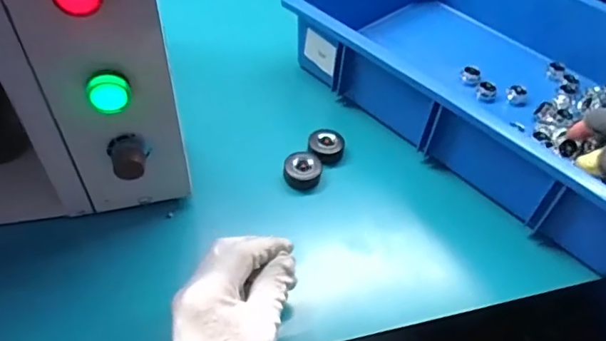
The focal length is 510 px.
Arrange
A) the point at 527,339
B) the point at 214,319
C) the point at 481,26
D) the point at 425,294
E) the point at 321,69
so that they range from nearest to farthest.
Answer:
the point at 214,319, the point at 425,294, the point at 321,69, the point at 481,26, the point at 527,339

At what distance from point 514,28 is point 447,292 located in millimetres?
437

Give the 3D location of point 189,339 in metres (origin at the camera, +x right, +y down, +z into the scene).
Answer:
(-0.073, 0.110, 0.332)

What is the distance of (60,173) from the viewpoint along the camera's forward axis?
41.1 cm

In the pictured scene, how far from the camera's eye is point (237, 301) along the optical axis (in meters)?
0.351

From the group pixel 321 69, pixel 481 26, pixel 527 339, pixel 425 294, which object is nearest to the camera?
pixel 425 294

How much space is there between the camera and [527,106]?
59.6cm

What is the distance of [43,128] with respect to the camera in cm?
37.4

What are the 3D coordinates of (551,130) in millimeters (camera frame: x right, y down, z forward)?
(270, -43, 556)

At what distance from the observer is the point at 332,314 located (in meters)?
0.428

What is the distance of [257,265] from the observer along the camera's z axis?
14.64 inches

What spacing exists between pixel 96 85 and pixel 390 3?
0.520 meters

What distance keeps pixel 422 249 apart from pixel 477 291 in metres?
0.058

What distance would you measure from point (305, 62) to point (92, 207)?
301 millimetres

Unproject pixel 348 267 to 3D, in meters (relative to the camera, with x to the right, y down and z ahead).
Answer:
(0.040, 0.085, 0.452)

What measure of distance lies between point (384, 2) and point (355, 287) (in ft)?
1.533

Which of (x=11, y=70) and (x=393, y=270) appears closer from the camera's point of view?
(x=11, y=70)

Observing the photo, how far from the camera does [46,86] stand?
1.144 feet

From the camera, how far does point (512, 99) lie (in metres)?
0.603

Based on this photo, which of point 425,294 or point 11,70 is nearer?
point 11,70

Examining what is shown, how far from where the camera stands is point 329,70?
0.584m

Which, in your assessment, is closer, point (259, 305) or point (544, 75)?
point (259, 305)

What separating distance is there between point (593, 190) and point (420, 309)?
0.168 metres
